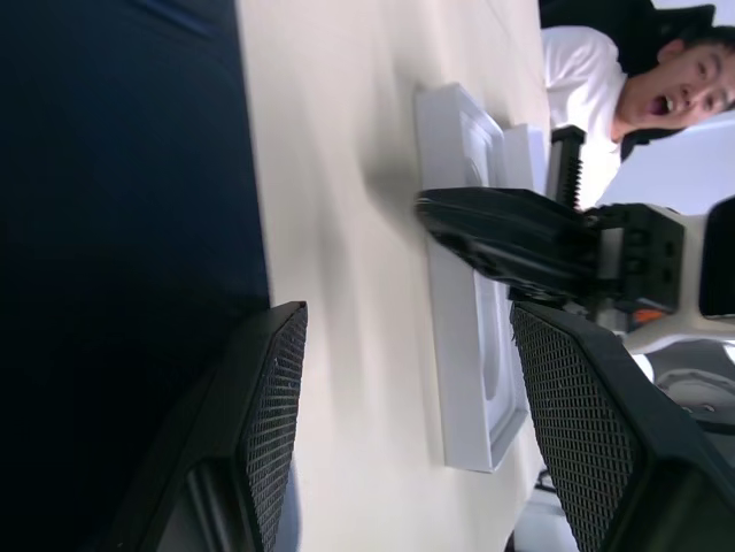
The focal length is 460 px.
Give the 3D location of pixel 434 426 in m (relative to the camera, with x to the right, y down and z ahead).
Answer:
(0.031, 0.068, 0.205)

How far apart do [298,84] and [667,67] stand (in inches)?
41.93

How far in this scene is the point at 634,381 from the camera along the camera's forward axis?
66mm

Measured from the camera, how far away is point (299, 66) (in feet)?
0.427

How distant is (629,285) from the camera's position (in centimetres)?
15.6

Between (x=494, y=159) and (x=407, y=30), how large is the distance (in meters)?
0.123

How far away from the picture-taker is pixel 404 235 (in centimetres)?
18.3

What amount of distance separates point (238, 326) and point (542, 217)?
0.115 meters

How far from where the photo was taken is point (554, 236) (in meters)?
0.158

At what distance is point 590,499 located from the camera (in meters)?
0.066

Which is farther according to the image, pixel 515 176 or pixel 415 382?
pixel 515 176

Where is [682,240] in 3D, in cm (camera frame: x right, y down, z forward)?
(11.8, -1.4, 16.5)

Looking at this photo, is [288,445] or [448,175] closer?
[288,445]

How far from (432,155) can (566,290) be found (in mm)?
84

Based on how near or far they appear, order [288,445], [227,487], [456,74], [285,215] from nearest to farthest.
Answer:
[227,487] → [288,445] → [285,215] → [456,74]

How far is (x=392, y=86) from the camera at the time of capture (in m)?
0.185

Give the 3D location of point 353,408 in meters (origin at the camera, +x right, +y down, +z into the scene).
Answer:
(-0.005, 0.043, 0.147)

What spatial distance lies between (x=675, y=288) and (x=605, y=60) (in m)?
0.960

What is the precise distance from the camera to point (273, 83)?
0.384 ft

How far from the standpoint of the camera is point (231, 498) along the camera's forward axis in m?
0.059

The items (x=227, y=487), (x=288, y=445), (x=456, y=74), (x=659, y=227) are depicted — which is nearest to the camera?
(x=227, y=487)

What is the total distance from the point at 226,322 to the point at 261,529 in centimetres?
3.7

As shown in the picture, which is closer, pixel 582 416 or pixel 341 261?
pixel 582 416
